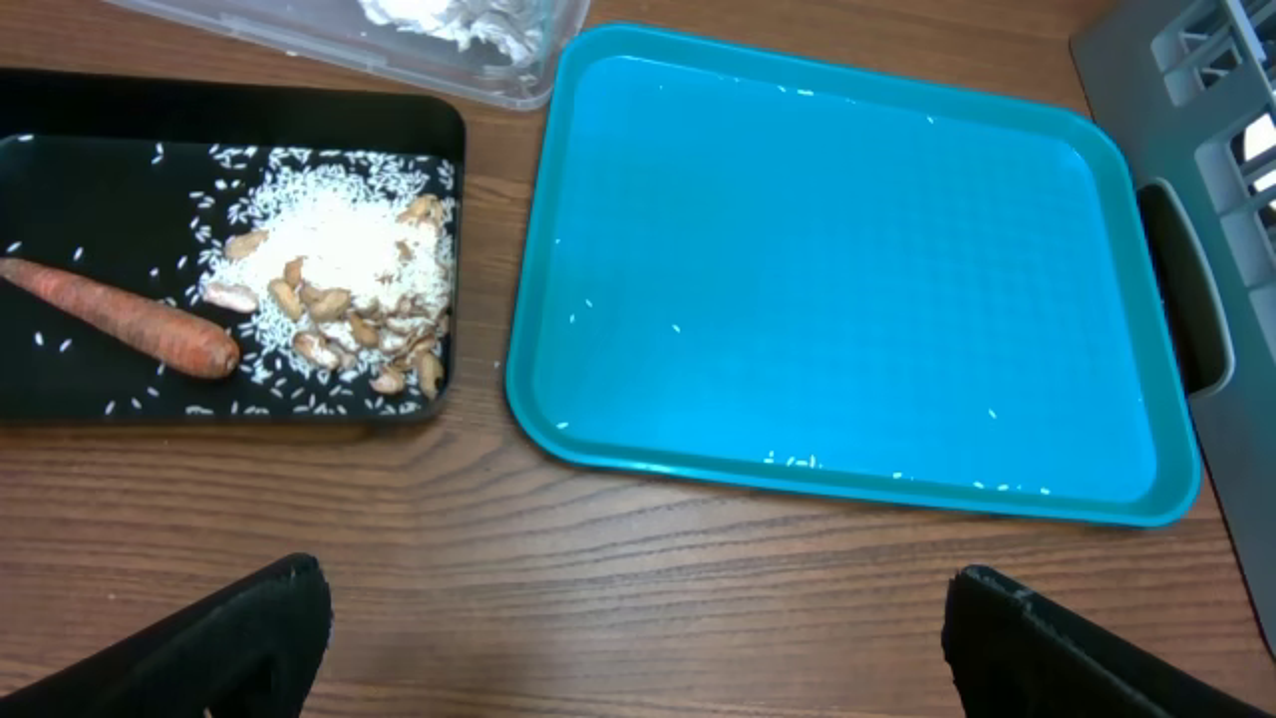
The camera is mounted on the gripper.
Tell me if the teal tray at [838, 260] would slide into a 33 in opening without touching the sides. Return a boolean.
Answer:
True
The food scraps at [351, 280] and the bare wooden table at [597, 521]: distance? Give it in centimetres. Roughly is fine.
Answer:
18 cm.
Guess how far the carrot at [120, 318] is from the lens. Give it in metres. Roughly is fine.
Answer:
0.31 m.
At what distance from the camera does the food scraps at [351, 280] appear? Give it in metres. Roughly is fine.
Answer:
0.34 m.
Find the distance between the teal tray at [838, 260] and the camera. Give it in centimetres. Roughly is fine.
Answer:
41 cm.
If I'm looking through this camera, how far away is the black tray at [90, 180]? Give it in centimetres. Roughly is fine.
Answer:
35 cm.
